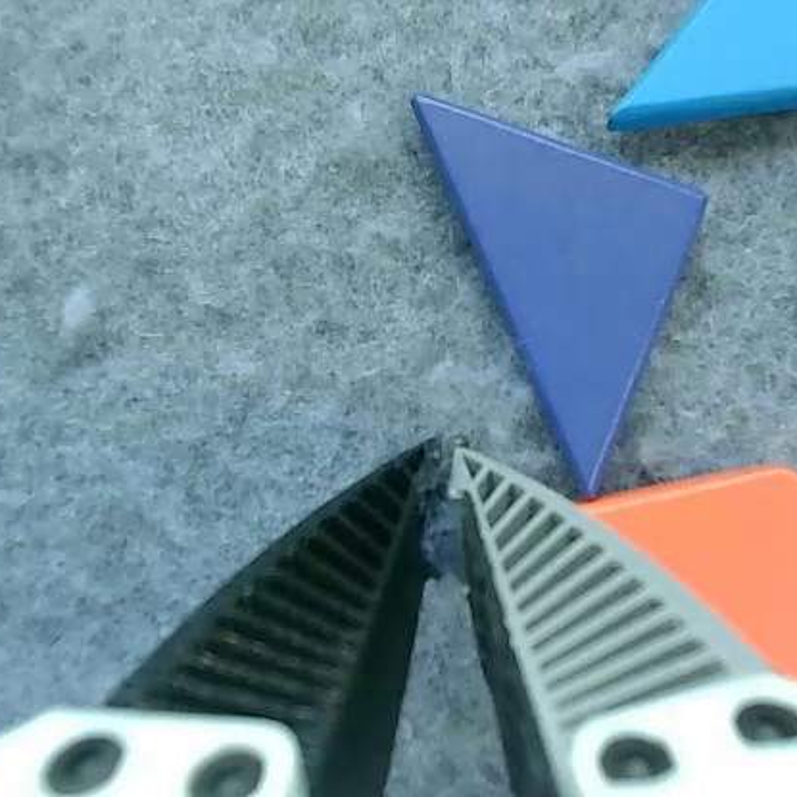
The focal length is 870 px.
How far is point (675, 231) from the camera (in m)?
0.125
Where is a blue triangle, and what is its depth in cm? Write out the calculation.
Location: (582, 235)
Endpoints: (497, 298), (703, 207)
Size in pixels = sqrt((703 - 497)^2 + (298 - 207)^2) = 225 px
Real size ≈ 3.2 cm
Distance from the camera = focal length * real size / size in pixels = 870 * 3.2 / 225 = 12.4 cm
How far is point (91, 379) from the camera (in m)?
0.141
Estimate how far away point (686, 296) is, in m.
0.134
